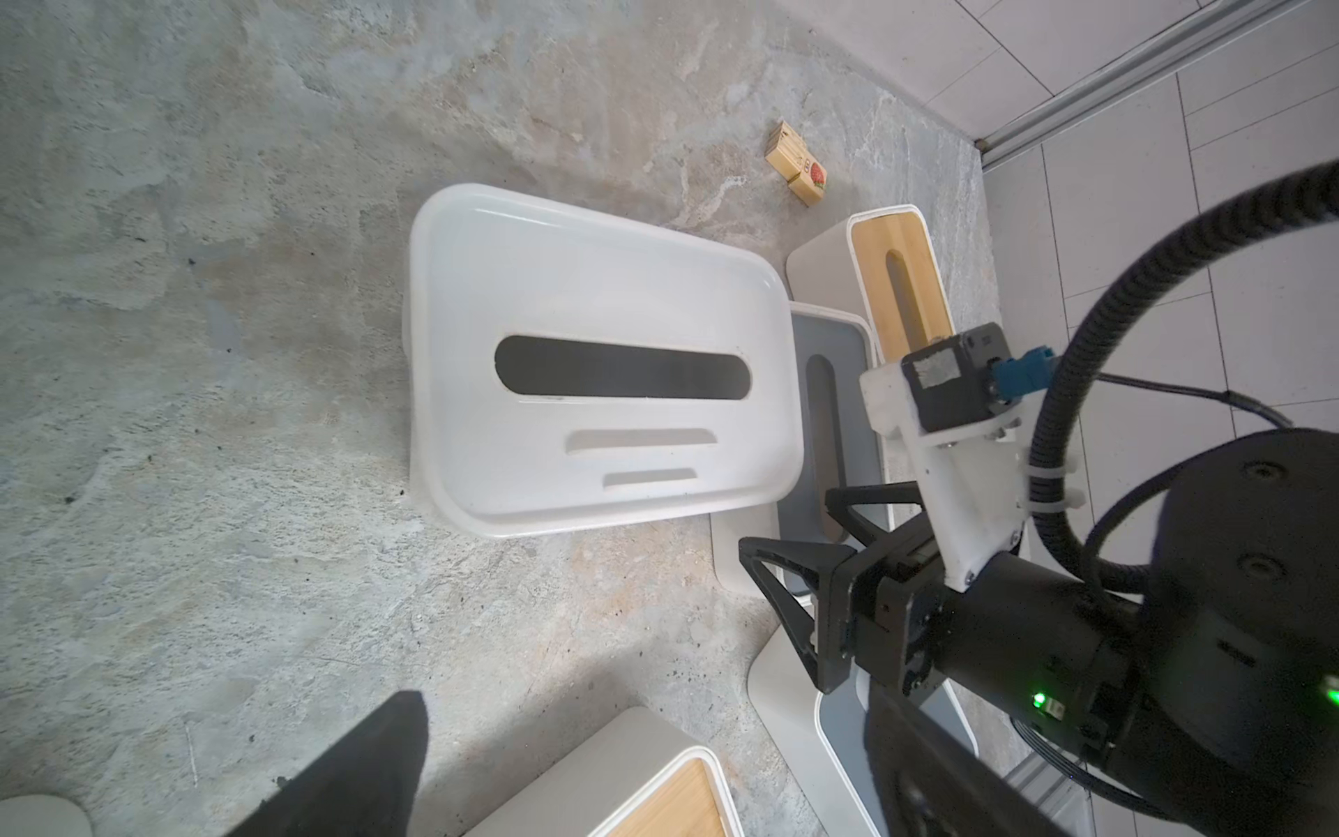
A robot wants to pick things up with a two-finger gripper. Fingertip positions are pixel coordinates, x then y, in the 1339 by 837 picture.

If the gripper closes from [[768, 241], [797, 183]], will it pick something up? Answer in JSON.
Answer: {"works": false, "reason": "finger_hits_object"}

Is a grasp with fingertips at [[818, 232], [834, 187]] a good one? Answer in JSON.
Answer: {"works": false, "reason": "misses"}

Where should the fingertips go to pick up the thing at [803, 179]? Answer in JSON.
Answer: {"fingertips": [[762, 180], [813, 150]]}

